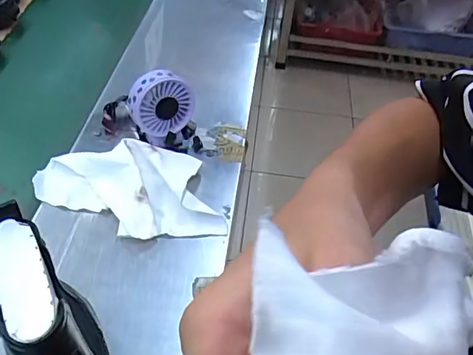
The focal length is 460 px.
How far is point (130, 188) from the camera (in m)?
0.548
